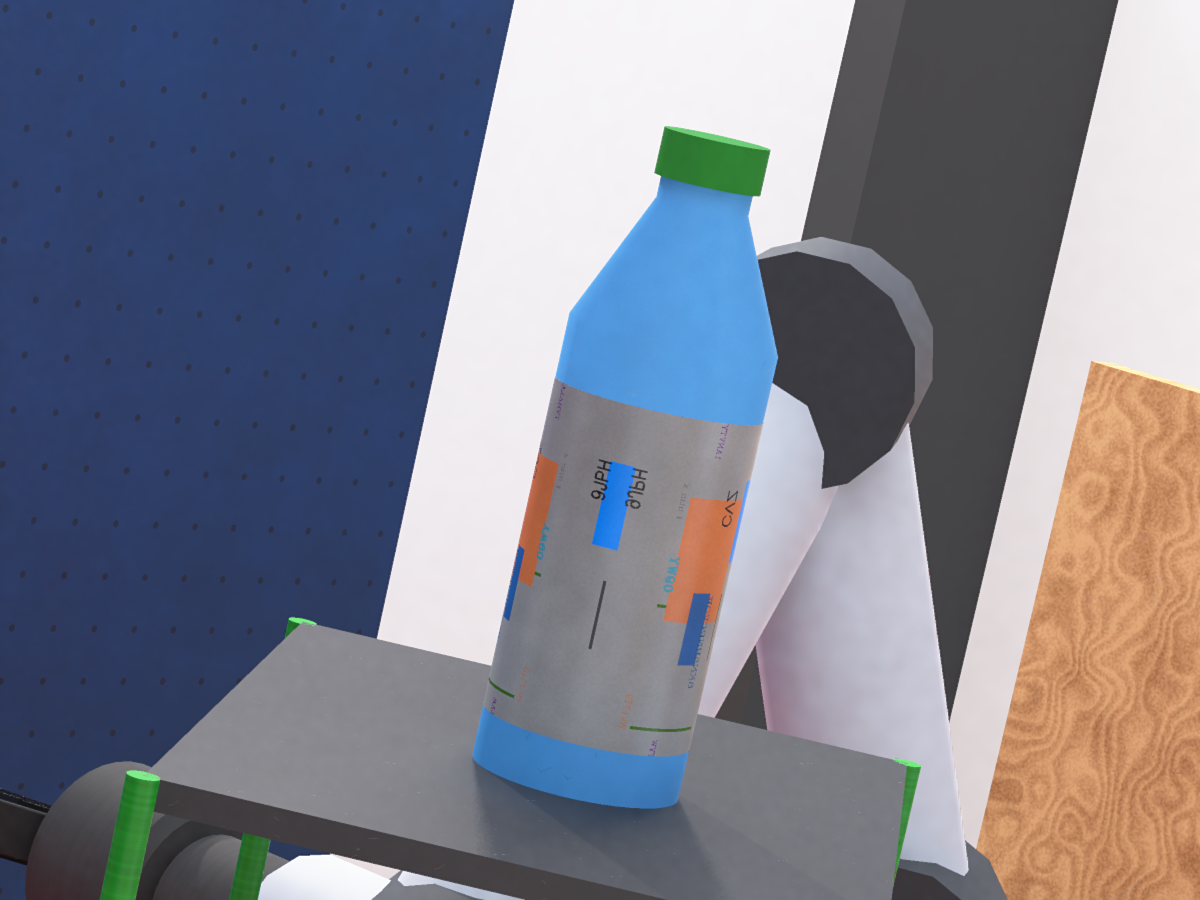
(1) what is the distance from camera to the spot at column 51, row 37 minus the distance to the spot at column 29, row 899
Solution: 0.57 meters
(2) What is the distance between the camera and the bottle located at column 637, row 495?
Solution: 1.17 meters
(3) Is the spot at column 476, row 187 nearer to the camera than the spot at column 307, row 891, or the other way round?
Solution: the spot at column 307, row 891
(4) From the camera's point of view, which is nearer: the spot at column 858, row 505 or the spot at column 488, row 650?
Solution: the spot at column 858, row 505
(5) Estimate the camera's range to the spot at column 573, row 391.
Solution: 1.18 meters
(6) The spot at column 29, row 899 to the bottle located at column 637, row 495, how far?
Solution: 0.45 meters
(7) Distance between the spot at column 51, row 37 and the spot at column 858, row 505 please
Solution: 0.70 meters
